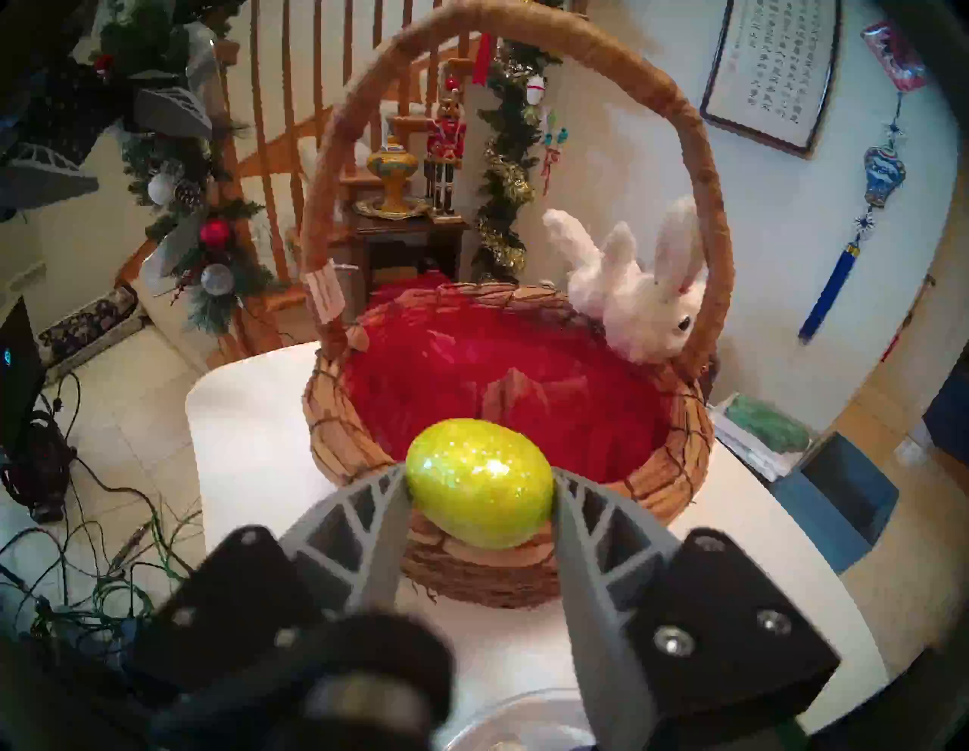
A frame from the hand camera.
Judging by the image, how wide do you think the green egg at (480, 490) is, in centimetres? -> 4.3 centimetres
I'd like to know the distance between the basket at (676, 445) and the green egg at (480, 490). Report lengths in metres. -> 0.139 metres
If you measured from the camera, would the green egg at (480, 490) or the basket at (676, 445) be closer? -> the green egg
